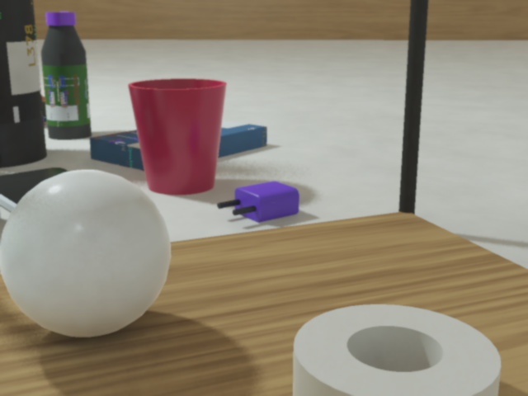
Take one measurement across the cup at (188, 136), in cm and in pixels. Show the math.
True size ≈ 6.3 cm
Edge pixels: (138, 136), (219, 136)
Size in the image = 219 - 138 = 81 px
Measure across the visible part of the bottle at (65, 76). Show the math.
True size ≈ 13.4 cm
Edge pixels: (60, 12), (70, 139)
Size in the image = √((70 - 60)² + (139 - 12)²) = 127 px
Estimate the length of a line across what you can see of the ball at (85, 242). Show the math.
True size ≈ 6.4 cm
Edge pixels: (85, 170), (85, 337)
Size in the image = 337 - 170 = 167 px
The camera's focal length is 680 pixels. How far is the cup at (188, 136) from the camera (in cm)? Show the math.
Distance = focal length × true size / size in the image = 680 × 6.3 / 81 = 52.9 cm
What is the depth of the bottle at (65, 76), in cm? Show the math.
Distance = focal length × true size / size in the image = 680 × 13.4 / 127 = 71.7 cm
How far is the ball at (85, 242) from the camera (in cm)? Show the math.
Distance = focal length × true size / size in the image = 680 × 6.4 / 167 = 26.1 cm
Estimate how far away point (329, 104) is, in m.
0.998
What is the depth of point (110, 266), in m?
0.246
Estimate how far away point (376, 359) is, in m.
0.248
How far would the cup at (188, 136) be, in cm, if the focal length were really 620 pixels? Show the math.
Distance = focal length × true size / size in the image = 620 × 6.3 / 81 = 48.2 cm
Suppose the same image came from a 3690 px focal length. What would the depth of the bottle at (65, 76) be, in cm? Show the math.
Distance = focal length × true size / size in the image = 3690 × 13.4 / 127 = 389.3 cm
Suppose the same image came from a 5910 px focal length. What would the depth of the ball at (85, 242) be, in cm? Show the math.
Distance = focal length × true size / size in the image = 5910 × 6.4 / 167 = 226.5 cm
